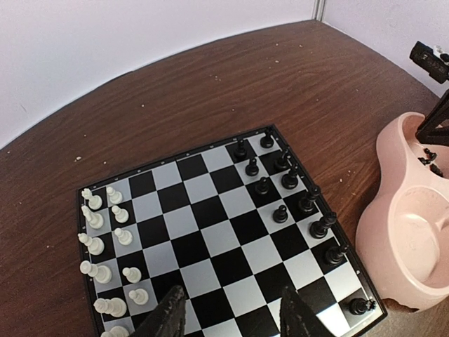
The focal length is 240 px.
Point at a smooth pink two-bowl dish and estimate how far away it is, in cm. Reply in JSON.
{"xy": [403, 231], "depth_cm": 23.3}
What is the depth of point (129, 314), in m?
0.187
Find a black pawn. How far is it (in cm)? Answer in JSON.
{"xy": [289, 180], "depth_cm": 25.8}
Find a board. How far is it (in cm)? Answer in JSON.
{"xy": [208, 236], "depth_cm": 23.3}
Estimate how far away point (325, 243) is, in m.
0.226
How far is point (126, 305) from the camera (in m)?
0.192
